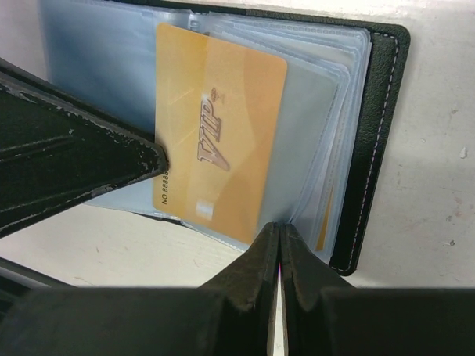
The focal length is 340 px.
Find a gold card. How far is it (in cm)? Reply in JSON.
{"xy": [221, 78], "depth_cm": 12.8}
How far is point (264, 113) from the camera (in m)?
0.129
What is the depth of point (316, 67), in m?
0.116
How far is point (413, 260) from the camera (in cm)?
14.3
